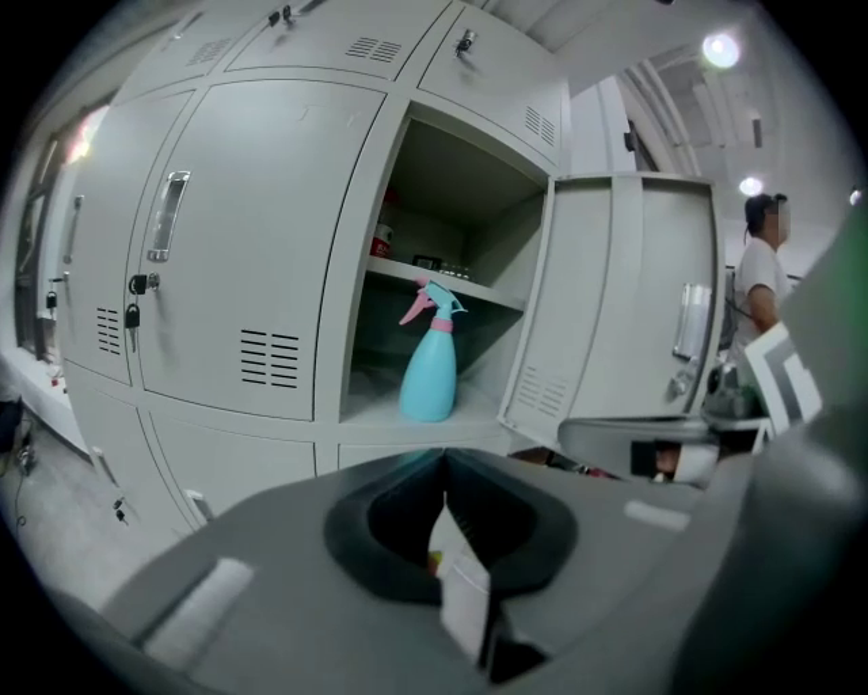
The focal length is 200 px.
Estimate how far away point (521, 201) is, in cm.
36.6
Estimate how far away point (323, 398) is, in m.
0.214
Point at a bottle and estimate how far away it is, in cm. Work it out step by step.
Pixel: (434, 360)
Edges: (420, 420), (437, 283)
Span in the image = sqrt((437 - 420)^2 + (420 - 283)^2) = 138 px
Real span ≈ 19.4 cm
Depth = focal length * real span / span in the image = 200 * 19.4 / 138 = 28.1 cm
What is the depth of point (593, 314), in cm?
23.1
